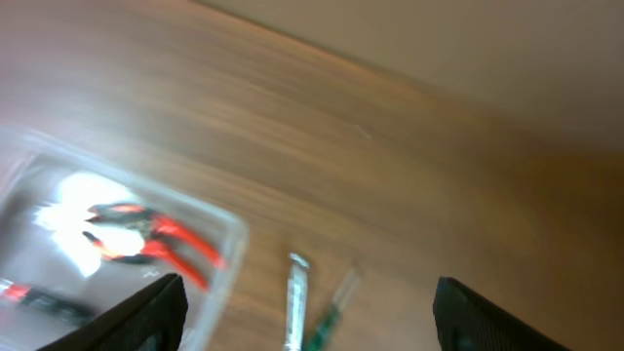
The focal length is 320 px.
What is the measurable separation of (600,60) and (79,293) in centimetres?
63.0

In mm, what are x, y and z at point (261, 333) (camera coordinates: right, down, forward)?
(-57, 193, 380)

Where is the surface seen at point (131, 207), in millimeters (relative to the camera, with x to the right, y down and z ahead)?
(-224, 41, 395)

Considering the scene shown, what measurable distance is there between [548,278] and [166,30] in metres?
0.667

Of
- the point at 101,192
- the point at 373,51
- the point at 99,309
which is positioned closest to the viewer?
the point at 99,309

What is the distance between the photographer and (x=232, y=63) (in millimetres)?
468

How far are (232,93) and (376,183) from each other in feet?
0.803

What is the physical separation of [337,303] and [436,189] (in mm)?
216

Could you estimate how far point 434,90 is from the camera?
47.2 centimetres

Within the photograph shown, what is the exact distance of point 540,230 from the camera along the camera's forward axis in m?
0.472

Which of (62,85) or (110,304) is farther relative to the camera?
(62,85)

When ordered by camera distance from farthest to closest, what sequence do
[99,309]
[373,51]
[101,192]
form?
1. [373,51]
2. [101,192]
3. [99,309]

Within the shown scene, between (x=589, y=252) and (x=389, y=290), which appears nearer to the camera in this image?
(x=389, y=290)

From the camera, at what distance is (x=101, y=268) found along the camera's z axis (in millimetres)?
372

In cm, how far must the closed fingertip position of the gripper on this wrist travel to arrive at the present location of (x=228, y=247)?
32.7

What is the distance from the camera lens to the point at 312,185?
1.435 feet

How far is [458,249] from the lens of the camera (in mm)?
445

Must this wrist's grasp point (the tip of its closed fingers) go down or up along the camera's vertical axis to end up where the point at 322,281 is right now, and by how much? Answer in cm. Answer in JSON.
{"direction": "down", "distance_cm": 10.3}

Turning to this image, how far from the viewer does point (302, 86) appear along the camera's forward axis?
47.5 cm

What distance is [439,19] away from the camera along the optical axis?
1.177 feet

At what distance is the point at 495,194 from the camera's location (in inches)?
18.74

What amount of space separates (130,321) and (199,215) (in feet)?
1.163

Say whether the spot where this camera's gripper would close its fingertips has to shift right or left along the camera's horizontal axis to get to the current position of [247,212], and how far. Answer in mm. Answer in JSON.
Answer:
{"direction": "left", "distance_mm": 81}

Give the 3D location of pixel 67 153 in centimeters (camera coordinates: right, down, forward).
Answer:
(-30.9, -2.6, 40.1)

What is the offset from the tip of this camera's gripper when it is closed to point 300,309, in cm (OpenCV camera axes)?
(-1.0, 13.4, 29.9)

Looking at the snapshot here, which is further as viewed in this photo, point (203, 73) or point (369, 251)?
point (203, 73)

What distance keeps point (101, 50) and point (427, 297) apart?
0.567 metres
